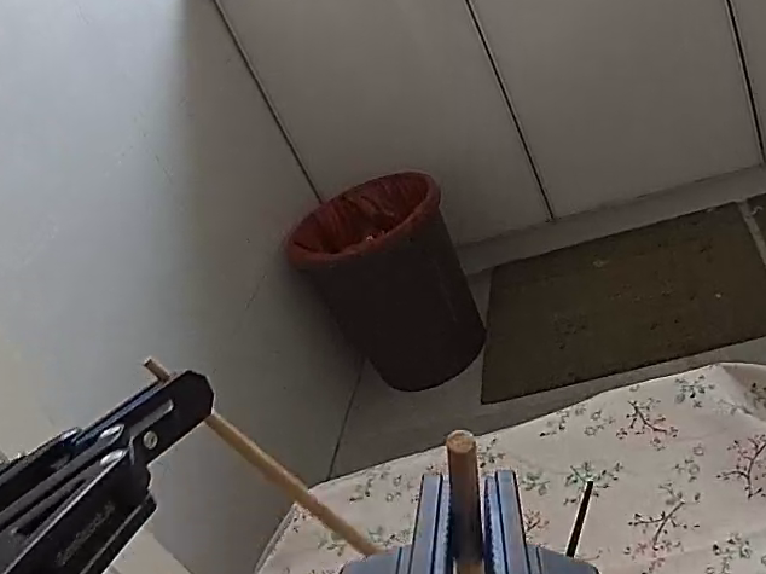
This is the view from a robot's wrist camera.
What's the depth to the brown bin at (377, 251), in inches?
42.9
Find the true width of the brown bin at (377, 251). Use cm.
22.6
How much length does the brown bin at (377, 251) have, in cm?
36.9
